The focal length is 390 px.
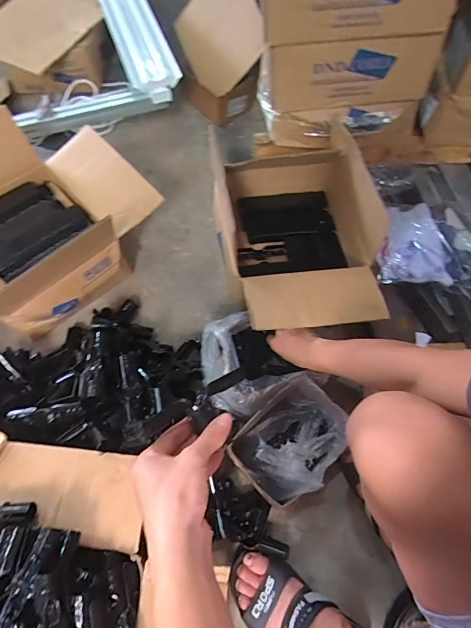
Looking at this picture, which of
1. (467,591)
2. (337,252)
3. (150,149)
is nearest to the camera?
(467,591)

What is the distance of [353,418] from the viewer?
1.406 feet

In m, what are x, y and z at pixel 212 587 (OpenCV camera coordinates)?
(-0.017, 0.204, 0.291)

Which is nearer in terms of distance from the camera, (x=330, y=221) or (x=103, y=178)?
(x=103, y=178)

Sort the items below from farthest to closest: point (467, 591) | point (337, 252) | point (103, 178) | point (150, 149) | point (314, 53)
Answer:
point (150, 149)
point (337, 252)
point (103, 178)
point (314, 53)
point (467, 591)

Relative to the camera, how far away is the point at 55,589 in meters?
0.49

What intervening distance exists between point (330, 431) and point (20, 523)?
53.5cm

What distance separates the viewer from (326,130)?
850 mm

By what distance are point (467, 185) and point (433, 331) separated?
0.43 m

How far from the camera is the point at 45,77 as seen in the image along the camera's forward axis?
3.576ft

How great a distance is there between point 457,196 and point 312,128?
0.43 m

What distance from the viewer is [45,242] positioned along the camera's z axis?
84.4 centimetres

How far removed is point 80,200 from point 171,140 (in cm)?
35.0

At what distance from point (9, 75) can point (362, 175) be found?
107.9 centimetres

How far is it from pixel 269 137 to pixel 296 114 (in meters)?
0.09

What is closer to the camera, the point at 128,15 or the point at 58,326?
the point at 58,326

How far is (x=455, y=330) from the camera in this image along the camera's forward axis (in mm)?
848

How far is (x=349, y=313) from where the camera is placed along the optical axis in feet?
2.42

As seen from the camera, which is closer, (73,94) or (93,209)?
(93,209)

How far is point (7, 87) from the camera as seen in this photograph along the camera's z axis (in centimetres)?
109.7

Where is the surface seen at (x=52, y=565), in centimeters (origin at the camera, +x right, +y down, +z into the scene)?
(-23.7, 32.6, 50.7)

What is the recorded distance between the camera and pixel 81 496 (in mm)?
610

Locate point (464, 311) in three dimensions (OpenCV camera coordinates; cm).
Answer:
(50.2, -0.5, 85.9)
